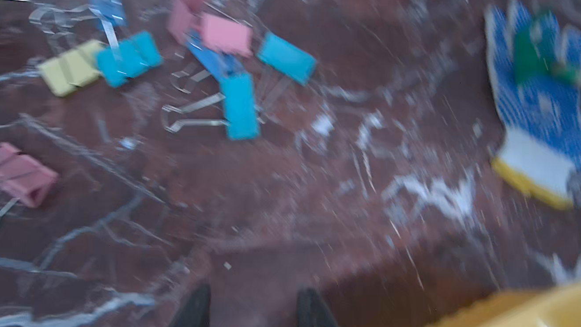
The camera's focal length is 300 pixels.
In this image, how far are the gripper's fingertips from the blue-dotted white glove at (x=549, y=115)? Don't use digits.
thirty-seven centimetres
